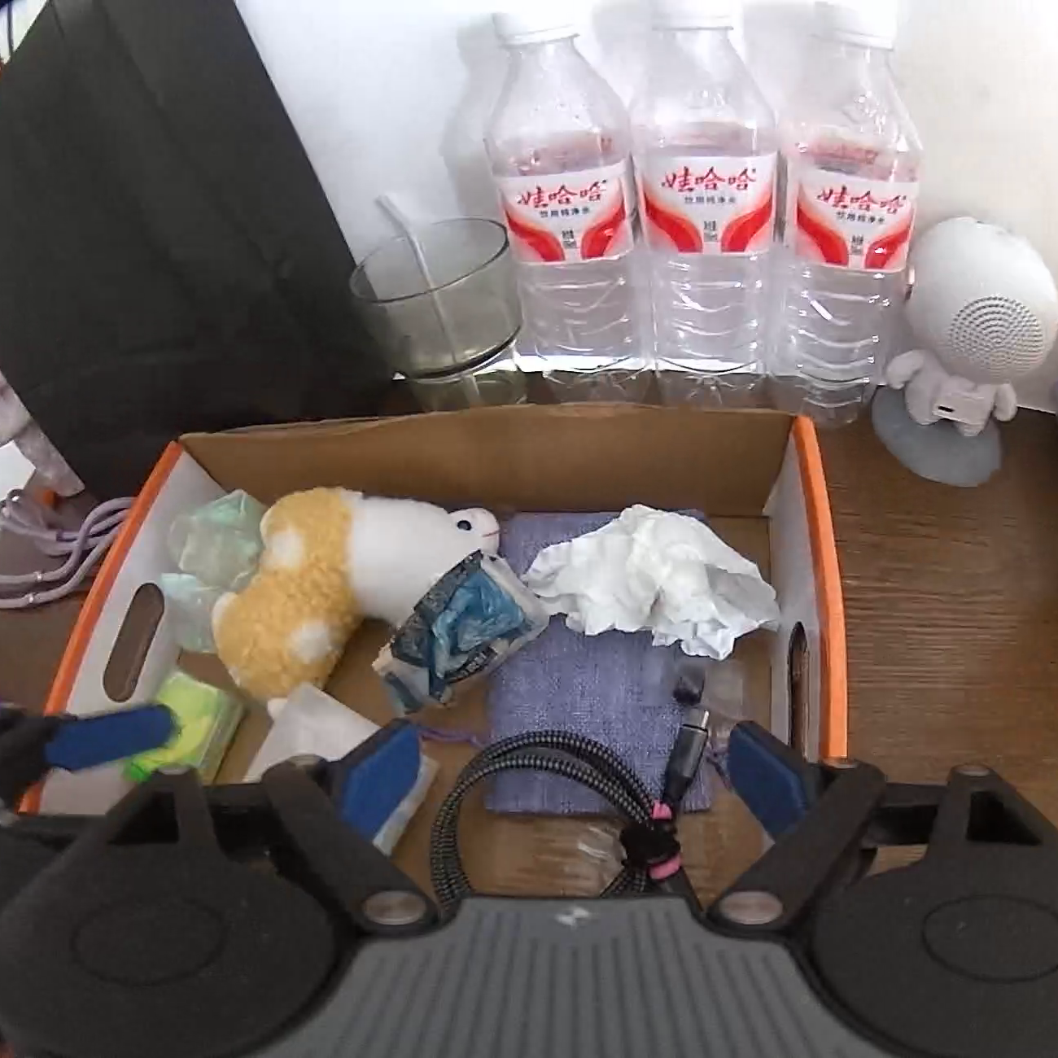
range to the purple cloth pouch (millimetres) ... 231
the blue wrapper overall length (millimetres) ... 65
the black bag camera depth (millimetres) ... 164
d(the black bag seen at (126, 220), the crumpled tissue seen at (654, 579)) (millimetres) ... 269
